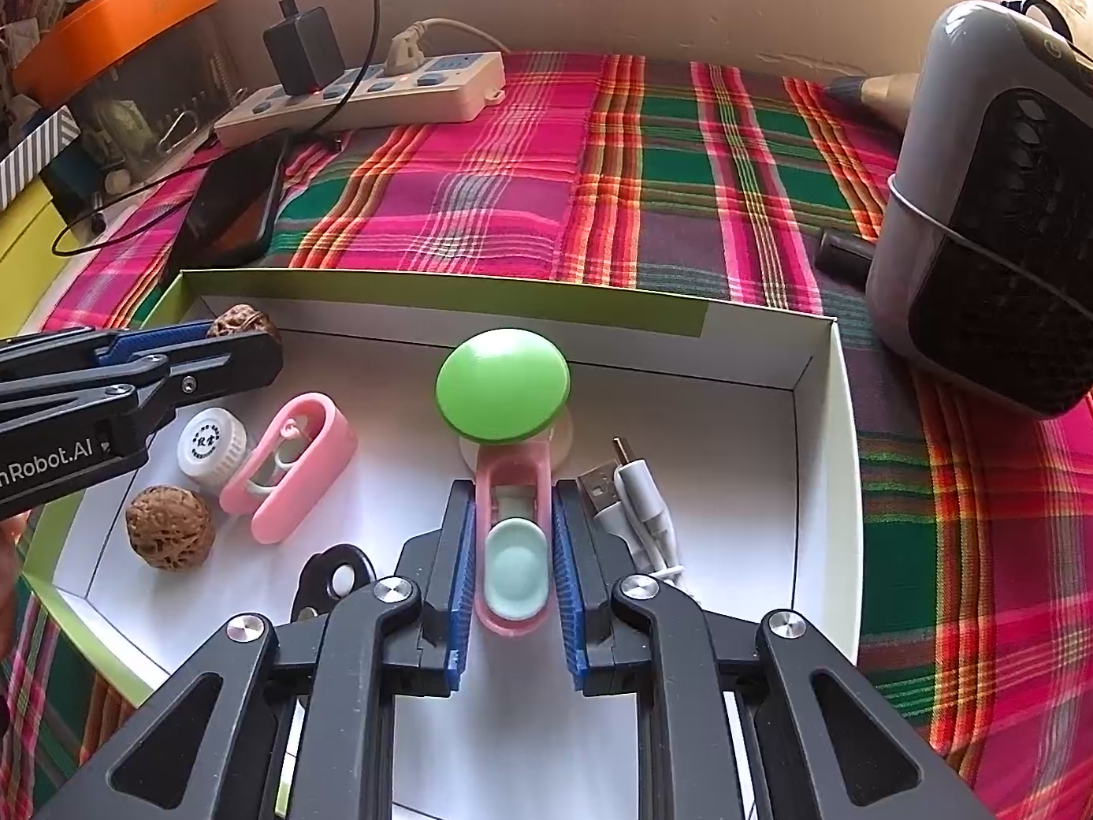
Suppose the white cap at (213, 446) stays put and the green disc gets nudged away from it. Seen from the camera, does the green disc slide left or right?
Answer: Right
Which side of the frame, left or right, holds the white cap at (213, 446)?
Answer: Left
After spinning the image a full circle, would the shallow white box at (816, 413) lie left or right of centre?
Answer: Right
